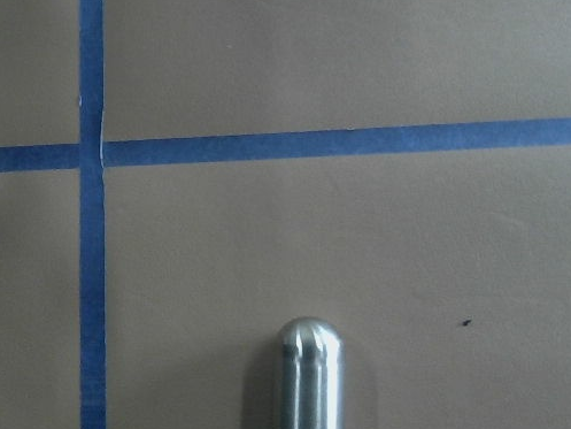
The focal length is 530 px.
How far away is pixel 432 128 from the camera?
0.199 meters

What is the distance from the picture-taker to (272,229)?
196mm

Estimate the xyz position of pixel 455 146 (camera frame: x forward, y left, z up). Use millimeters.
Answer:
(198, -62, 25)

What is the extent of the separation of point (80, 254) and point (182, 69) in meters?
0.080

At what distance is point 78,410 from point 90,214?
0.237 feet

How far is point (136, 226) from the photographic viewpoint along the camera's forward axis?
19.8 centimetres

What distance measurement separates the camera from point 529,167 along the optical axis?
7.75 inches

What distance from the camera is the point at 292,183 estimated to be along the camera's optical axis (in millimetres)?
198

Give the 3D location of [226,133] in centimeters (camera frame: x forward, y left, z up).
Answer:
(20.0, 2.2, 3.0)

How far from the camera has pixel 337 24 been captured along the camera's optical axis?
203 millimetres

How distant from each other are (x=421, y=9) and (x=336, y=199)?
0.078 meters

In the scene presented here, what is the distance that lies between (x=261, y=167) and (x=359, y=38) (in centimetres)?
6.1

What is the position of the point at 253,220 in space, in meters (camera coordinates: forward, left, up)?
(0.197, 0.012, -0.002)

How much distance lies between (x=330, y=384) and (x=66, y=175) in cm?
12.5

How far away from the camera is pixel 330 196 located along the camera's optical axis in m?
0.197

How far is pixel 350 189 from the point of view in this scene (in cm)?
19.7

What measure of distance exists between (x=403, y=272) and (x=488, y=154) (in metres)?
0.052

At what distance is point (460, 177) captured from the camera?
0.646ft
